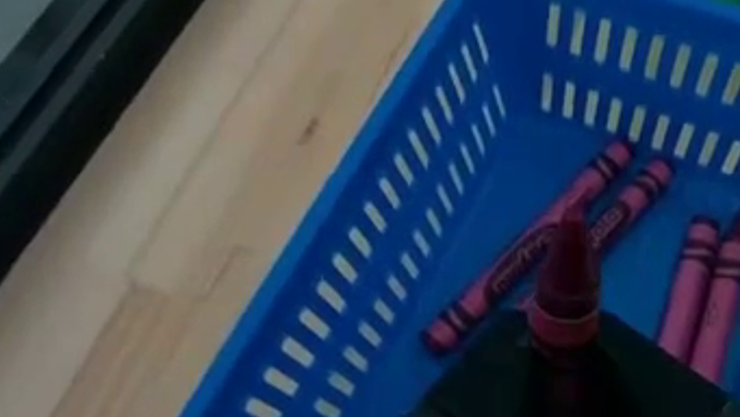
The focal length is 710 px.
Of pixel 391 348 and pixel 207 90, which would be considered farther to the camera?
pixel 207 90

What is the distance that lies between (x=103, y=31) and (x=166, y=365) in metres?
0.113

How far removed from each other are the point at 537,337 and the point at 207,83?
0.620 ft

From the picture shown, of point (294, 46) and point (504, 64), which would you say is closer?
point (504, 64)

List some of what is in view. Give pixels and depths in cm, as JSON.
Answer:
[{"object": "magenta crayon", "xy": [554, 368], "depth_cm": 9.0}]

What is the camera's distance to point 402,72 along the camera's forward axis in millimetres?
163

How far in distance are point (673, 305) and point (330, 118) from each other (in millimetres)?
122

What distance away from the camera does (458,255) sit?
0.197m

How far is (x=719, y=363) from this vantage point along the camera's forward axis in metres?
0.164

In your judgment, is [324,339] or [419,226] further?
[419,226]

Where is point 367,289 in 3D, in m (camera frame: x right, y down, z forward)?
(0.000, 0.020, 0.173)

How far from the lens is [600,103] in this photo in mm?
192

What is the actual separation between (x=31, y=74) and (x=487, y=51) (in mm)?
149

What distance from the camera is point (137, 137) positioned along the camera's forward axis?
24.9cm

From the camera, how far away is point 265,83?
0.810 ft

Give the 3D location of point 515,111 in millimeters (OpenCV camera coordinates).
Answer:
(44, -29, 208)

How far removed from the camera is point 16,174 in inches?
9.02

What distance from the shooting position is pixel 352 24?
0.250m
